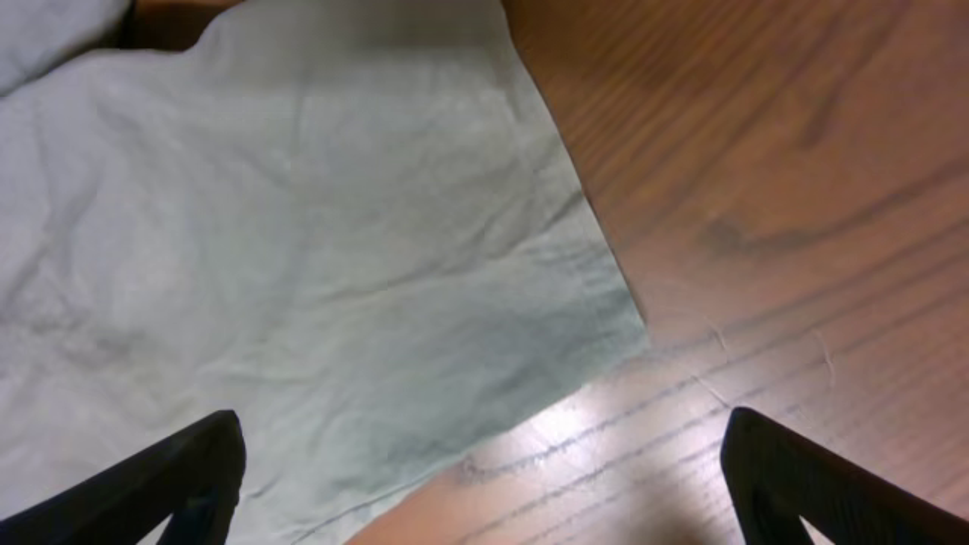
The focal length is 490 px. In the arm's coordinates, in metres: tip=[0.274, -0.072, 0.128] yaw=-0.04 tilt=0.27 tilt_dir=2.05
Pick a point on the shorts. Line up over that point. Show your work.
Shorts: pixel (303, 259)
Going straight down, the gripper lands at: (523, 288)
Gap right in the image ≈ -0.110 m
Gap up in the image ≈ 0.011 m
Image right, in the arm's axes = (cos(yaw), sin(yaw)) = (cos(-0.04), sin(-0.04)) = (0.999, -0.040)
Image up, in the arm's axes = (-sin(yaw), cos(yaw)) = (0.040, 0.999)
Move = gap right × image right + gap up × image up = -0.110 × (0.999, -0.040) + 0.011 × (0.040, 0.999) = (-0.109, 0.015) m
New position = tip + move = (0.274, -0.072) + (-0.109, 0.015) = (0.165, -0.057) m
Length of the move = √((-0.109)² + 0.015²) = 0.110 m
Lined up already (within 0.02 m)? 0.110 ≥ 0.02, so no
